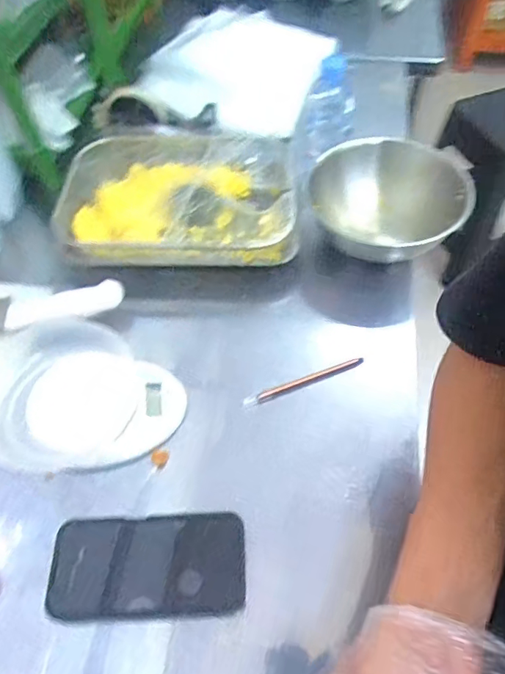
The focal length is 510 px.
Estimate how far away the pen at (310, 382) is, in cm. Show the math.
Edges: (243, 405), (363, 359)
Actual span across the line of sight ~ 13.8 cm
Span in the image = sqrt((363 - 243)**2 + (405 - 359)**2) = 129 px
Depth = focal length * actual span / span in the image = 510 * 13.8 / 129 = 54.6 cm
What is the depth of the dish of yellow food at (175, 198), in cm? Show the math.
Edges: (52, 210), (297, 210)
Actual span across the line of sight ~ 31.7 cm
Span in the image = 297 - 52 = 245 px
Depth = focal length * actual span / span in the image = 510 * 31.7 / 245 = 66.0 cm
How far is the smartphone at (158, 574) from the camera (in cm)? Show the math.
Edges: (49, 574), (245, 564)
Actual span across the line of sight ~ 17.0 cm
Span in the image = sqrt((245 - 49)**2 + (574 - 564)**2) = 196 px
Depth = focal length * actual span / span in the image = 510 * 17.0 / 196 = 44.2 cm
